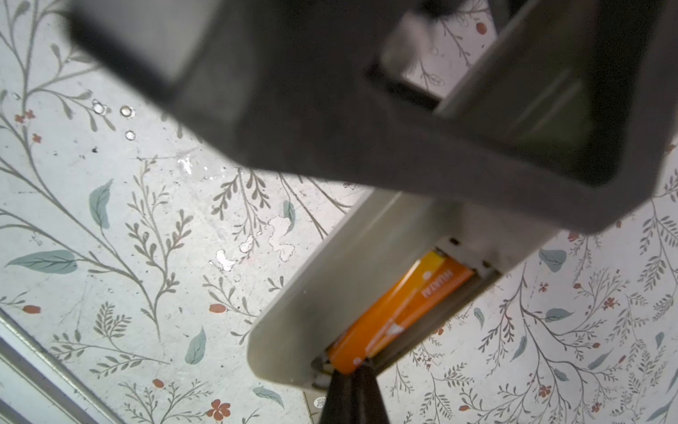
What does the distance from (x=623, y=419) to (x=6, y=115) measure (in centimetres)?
61.5

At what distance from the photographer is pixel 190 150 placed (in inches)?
7.08

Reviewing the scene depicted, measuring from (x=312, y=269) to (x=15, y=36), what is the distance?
189 mm

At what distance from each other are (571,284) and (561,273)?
19 mm

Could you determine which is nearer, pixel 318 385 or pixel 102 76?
pixel 318 385

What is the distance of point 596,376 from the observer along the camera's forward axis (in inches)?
12.34

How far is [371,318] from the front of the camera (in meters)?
0.084

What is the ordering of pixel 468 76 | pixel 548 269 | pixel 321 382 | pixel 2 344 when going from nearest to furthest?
pixel 468 76 → pixel 321 382 → pixel 2 344 → pixel 548 269

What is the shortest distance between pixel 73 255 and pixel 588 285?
15.75 inches

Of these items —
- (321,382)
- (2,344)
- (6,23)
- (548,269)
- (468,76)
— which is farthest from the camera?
(548,269)

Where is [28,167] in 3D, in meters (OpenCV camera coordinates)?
(-0.164, -0.022, 0.170)

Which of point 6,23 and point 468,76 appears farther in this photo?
point 6,23

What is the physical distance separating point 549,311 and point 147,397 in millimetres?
339

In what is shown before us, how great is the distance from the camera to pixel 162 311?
0.679ft

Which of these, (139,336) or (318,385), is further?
(139,336)

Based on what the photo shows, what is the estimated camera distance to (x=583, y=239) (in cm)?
25.2

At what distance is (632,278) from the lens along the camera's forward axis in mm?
277

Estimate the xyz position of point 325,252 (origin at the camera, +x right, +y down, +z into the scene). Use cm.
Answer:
(-0.3, 1.0, 7.6)

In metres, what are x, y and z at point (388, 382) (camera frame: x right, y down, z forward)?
(0.044, 0.139, 0.261)

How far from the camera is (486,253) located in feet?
0.235

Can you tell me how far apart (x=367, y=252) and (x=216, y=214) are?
0.148 meters

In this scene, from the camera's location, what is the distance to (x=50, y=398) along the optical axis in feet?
0.698

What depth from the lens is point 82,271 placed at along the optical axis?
0.626 feet
